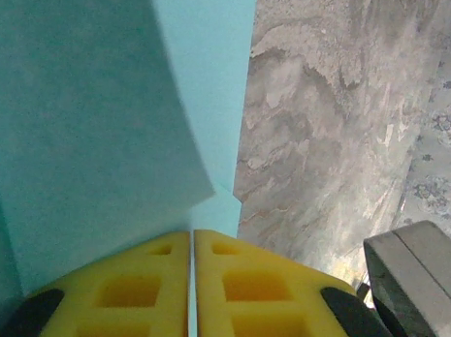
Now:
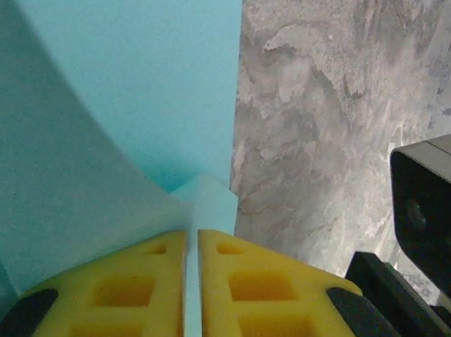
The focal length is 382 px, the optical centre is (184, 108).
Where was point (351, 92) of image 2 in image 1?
[347, 83]
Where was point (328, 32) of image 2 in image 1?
[321, 26]
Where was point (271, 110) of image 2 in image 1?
[258, 119]
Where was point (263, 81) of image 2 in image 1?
[248, 91]
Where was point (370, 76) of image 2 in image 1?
[368, 63]
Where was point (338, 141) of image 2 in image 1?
[334, 134]
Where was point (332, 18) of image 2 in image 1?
[325, 11]
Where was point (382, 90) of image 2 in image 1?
[381, 75]
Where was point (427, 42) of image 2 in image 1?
[428, 18]
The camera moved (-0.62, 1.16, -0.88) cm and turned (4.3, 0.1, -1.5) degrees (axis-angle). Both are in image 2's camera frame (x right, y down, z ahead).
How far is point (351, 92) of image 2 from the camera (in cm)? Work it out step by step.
In image 1: (347, 83)
Lens distortion: small
With the camera's turn undone = (347, 83) rotated by (-4.3, -0.1, 1.5) degrees = (346, 116)
Parallax in y = 116 − 92 = 24 px
Pixels from centre = 116 − 108 = 8 px
Depth = (focal length × move down − pixels from centre × move ahead) ÷ parallax = (382 × 1.16 − 8 × (-0.88)) ÷ 24 = (443.12 − (-7.04)) ÷ 24 = 450.16 ÷ 24 = 18.8 cm
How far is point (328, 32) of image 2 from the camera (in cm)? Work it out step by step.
In image 1: (321, 26)
Lens distortion: small
With the camera's turn undone = (321, 26) rotated by (-4.3, -0.1, 1.5) degrees = (320, 59)
Parallax in y = 59 − 32 = 27 px
Pixels from centre = 59 − 108 = -49 px
Depth = (focal length × move down − pixels from centre × move ahead) ÷ parallax = (382 × 1.16 − (-49) × (-0.88)) ÷ 27 = (443.12 − 43.12) ÷ 27 = 400 ÷ 27 = 14.8 cm
